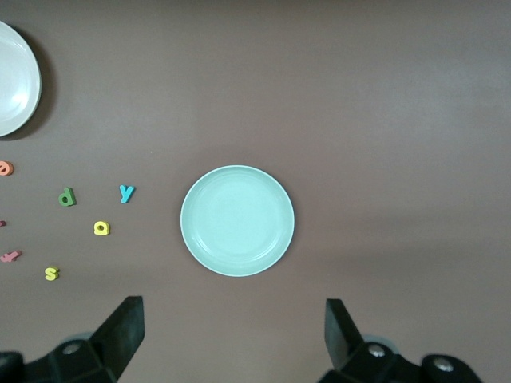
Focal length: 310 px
the green plate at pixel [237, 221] ahead of fingertips along the gripper's pointing direction (centimeters):
39.4
